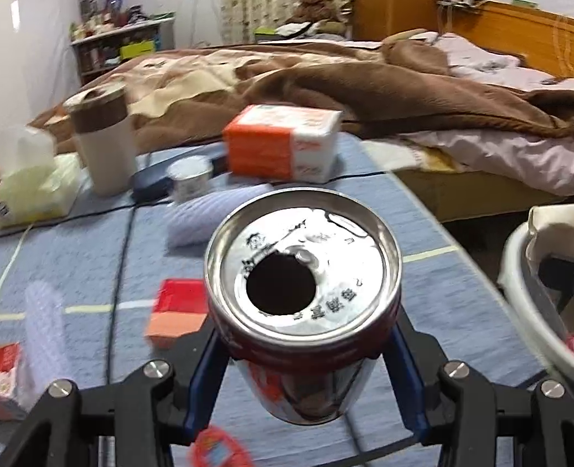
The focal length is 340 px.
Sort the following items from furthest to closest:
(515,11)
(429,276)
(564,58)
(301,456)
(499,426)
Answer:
(515,11)
(564,58)
(429,276)
(301,456)
(499,426)

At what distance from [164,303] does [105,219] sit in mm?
183

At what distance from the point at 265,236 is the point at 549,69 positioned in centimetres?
164.8

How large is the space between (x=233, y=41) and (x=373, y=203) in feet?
8.23

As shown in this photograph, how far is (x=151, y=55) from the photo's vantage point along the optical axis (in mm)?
1630

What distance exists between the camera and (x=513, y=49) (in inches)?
48.13

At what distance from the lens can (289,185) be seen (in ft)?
1.32

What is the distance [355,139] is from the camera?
50.6 cm

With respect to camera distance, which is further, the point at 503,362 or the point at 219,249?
the point at 503,362

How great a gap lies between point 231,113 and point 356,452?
0.63 metres

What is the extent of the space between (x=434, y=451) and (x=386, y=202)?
0.27m

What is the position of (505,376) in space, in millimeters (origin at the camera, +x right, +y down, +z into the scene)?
(156, 107, 196)

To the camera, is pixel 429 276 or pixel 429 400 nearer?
pixel 429 400

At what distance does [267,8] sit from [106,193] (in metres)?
2.48

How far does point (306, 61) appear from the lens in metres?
1.00

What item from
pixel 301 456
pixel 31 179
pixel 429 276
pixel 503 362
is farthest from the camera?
pixel 31 179

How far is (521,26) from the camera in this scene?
1.13m

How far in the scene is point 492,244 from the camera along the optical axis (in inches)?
40.01

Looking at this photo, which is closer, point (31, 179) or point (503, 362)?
point (503, 362)

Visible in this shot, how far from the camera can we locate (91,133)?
1.171 ft

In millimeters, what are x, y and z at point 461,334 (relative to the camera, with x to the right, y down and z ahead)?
(134, 80, 230)

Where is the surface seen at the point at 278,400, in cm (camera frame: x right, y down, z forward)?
(-0.3, 5.0, 9.4)

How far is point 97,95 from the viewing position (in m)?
0.35
